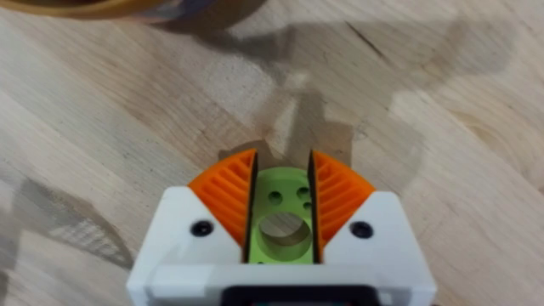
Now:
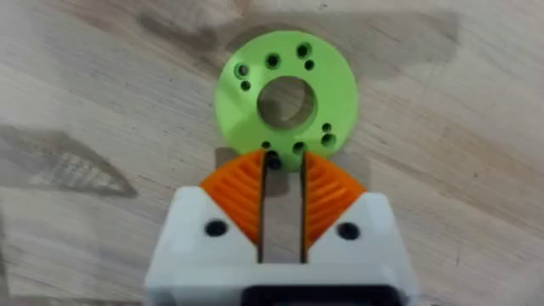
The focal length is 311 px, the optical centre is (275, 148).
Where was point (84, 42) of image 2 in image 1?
[125, 128]
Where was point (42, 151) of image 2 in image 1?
[65, 204]
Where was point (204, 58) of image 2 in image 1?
hidden
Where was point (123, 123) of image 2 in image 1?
[140, 201]
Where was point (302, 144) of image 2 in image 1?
hidden
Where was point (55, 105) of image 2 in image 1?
[86, 172]
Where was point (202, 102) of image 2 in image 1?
hidden
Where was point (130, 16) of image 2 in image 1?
[169, 118]
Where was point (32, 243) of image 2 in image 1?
[36, 275]
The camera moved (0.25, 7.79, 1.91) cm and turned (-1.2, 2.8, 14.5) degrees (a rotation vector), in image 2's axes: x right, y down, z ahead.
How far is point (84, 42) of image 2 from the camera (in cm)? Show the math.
Match in image 1: (125, 128)
Lens distortion: small
With the camera's turn undone = (125, 128) rotated by (1.2, -2.8, -14.5) degrees = (105, 162)
Disparity in y = 162 − 42 = 120 px
Pixels from centre = 162 − 148 = 14 px
Depth = (focal length × move down − pixels from centre × move ahead) / disparity = (311 × 7.79 − 14 × 1.91) / 120 = (2422.69 − 26.74) / 120 = 2395.95 / 120 = 20.0 cm
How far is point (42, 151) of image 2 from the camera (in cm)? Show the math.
Match in image 1: (65, 204)
Lens distortion: small
With the camera's turn undone = (65, 204) rotated by (1.2, -2.8, -14.5) degrees = (64, 253)
Disparity in y = 253 − 151 = 102 px
Pixels from centre = 253 − 148 = 105 px
Depth = (focal length × move down − pixels from centre × move ahead) / disparity = (311 × 7.79 − 105 × 1.91) / 102 = (2422.69 − 200.55) / 102 = 2222.14 / 102 = 21.8 cm
